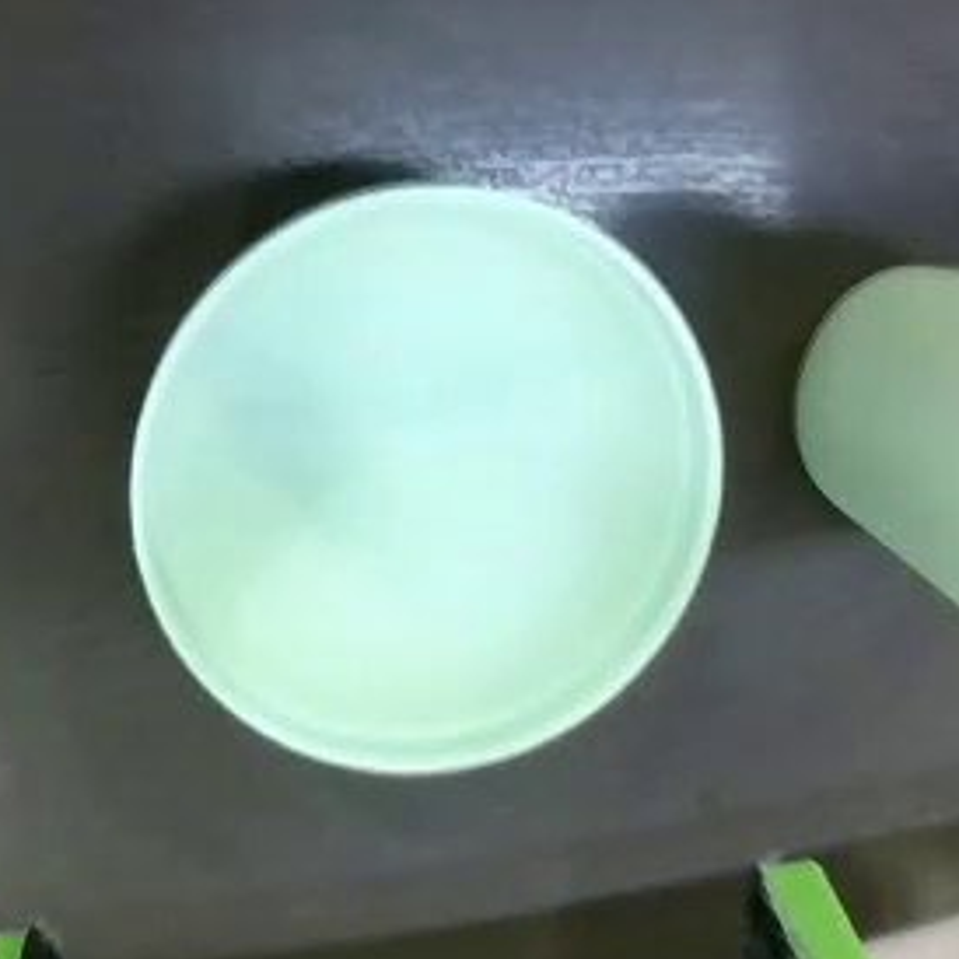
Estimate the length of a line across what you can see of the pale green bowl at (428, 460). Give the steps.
Physical span ≈ 12.6 cm
Edges: (427, 187), (427, 771)
Span in the image = 771 - 187 = 584 px
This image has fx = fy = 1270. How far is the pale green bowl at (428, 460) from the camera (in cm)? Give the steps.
Distance from the camera = focal length × physical span / span in the image = 1270 × 12.6 / 584 = 27.4 cm
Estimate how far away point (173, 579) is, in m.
0.267
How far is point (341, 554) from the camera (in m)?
0.292
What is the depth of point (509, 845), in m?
0.346
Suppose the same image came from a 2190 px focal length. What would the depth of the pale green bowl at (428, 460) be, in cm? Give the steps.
Distance from the camera = focal length × physical span / span in the image = 2190 × 12.6 / 584 = 47.2 cm
